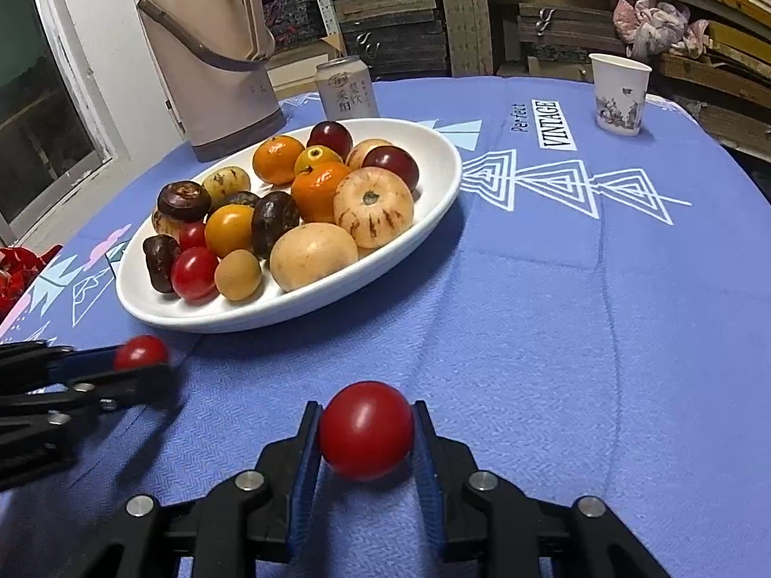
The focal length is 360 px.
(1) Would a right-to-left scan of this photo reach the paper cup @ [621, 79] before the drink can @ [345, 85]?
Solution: Yes.
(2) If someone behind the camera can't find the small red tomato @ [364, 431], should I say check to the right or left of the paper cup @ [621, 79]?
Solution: Left.
